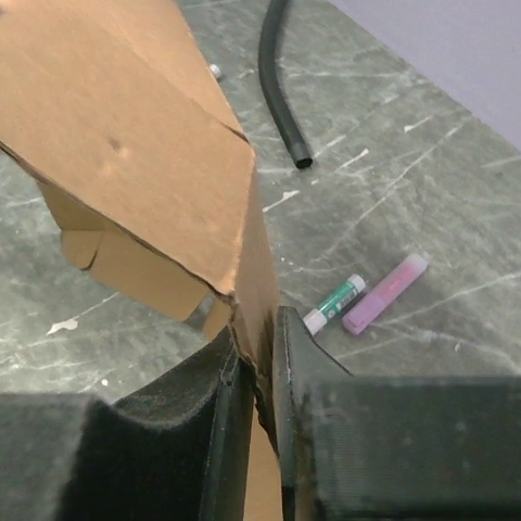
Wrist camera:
To be in line with the paper box at (x=77, y=80), the fingertips should slide 34 mm to the left.
The gap from the gripper tips to the pink highlighter at (x=404, y=276) is around 384 mm.
For alignment with the green glue stick at (x=350, y=290), the direction of travel is right.
Relative to the camera, the paper box at (x=77, y=80) sits at a depth of 89 mm.
